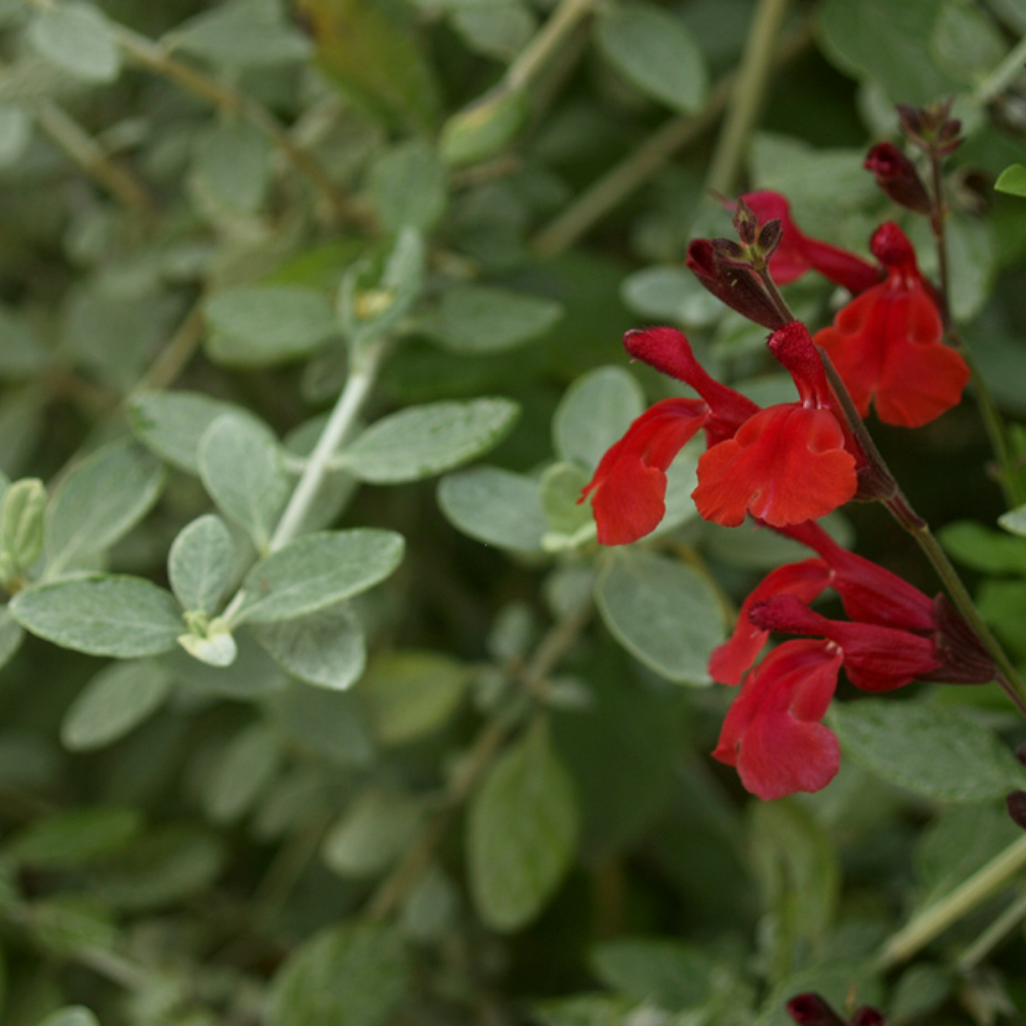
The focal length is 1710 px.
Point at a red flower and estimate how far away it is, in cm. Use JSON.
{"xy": [658, 438], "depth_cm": 17.4}
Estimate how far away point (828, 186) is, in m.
0.229
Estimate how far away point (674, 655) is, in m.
0.203
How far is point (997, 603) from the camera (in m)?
0.219
